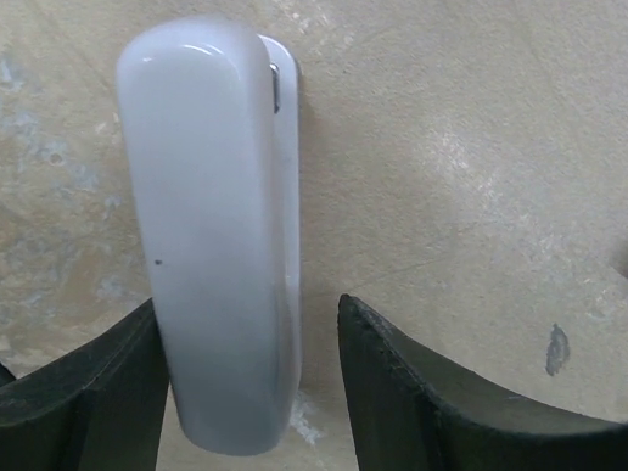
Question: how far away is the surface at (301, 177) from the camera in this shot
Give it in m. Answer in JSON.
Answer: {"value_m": 0.153}

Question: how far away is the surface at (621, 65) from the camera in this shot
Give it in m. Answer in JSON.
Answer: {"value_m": 0.140}

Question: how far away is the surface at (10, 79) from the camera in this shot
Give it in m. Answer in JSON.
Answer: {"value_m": 0.156}

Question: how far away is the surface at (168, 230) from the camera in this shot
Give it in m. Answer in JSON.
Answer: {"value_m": 0.104}

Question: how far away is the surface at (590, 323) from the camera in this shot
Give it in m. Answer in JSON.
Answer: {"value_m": 0.153}

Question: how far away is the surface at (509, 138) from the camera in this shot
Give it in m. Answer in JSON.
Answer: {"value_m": 0.146}

